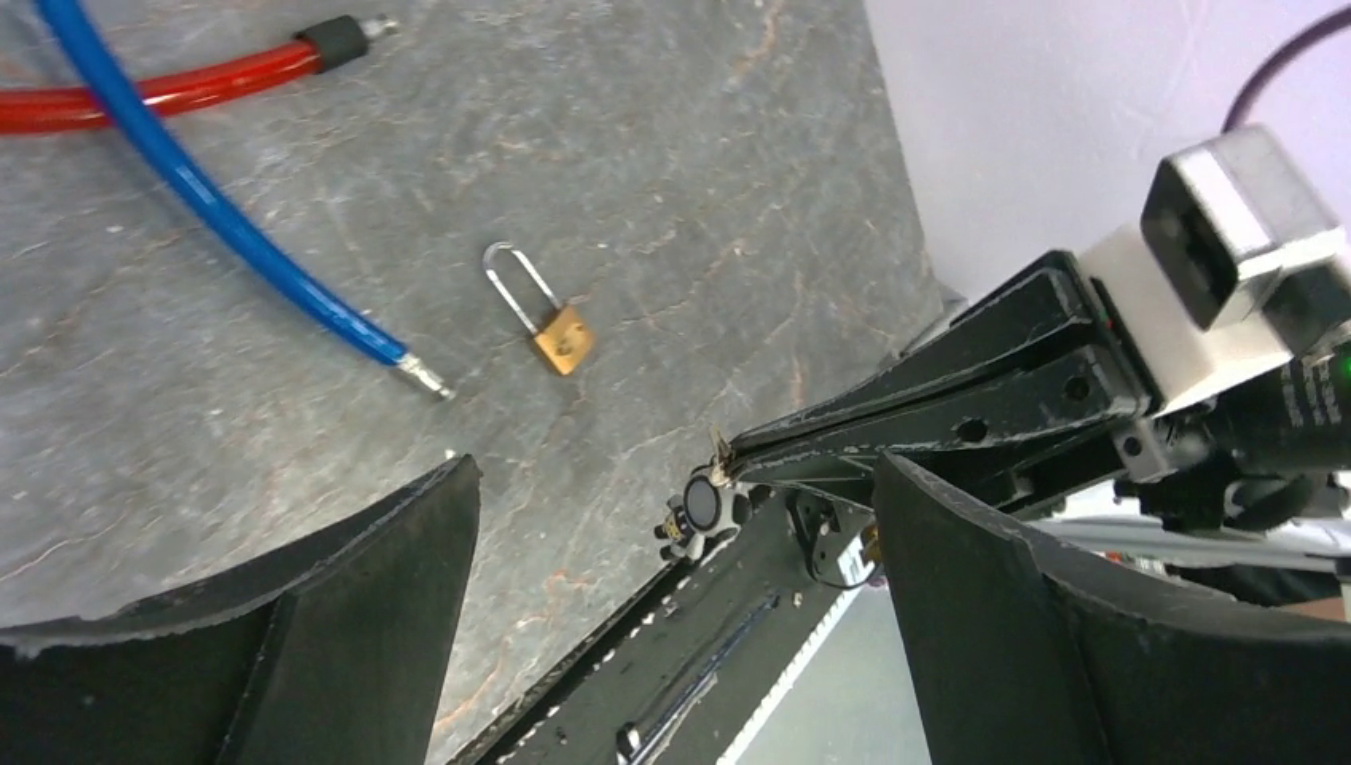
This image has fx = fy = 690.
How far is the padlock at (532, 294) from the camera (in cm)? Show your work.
True size ≈ 7.3 cm
Opposite edges: (497, 243), (579, 362)
Size in the image = sqrt((579 - 497)^2 + (362 - 243)^2) = 145 px
Distance = focal length * true size / size in the image = 690 * 7.3 / 145 = 34.7 cm
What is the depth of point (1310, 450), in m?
0.230
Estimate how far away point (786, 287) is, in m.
0.526
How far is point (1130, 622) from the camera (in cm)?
6.5
